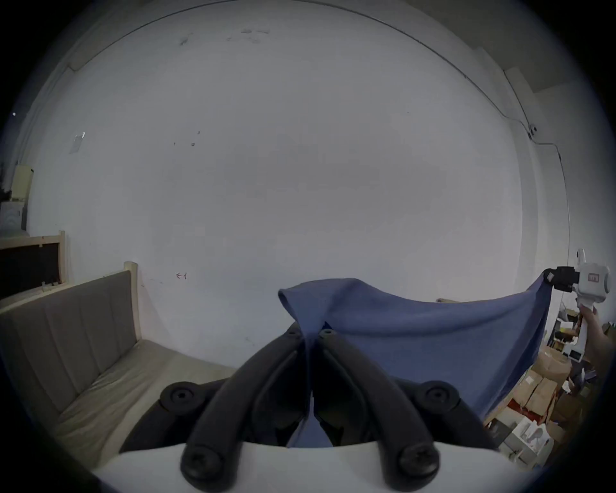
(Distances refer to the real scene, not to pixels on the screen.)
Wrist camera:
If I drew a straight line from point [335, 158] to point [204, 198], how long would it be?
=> 21.1 inches
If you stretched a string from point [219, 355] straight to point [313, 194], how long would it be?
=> 31.5 inches
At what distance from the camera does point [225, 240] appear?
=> 25.1 inches
